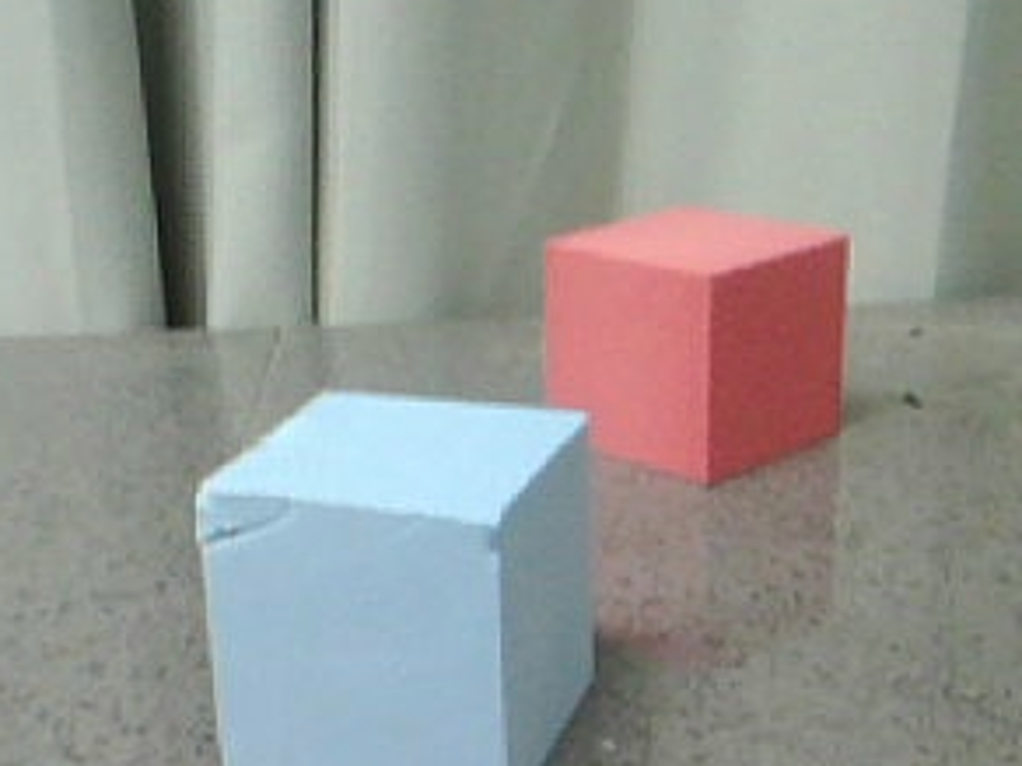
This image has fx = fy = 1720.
Prompt: For a 0.05m opening, is the pink cube @ (691, 316) narrow enough? (Y/N)
Response: N.

Prompt: Can you tell how far the pink cube @ (691, 316) is from the camera in meters? Roughly is fine.
Response: 0.46m.

Prompt: depth from camera for the block @ (393, 543)
In meters, please. Roughly is fine.
Response: 0.31m.

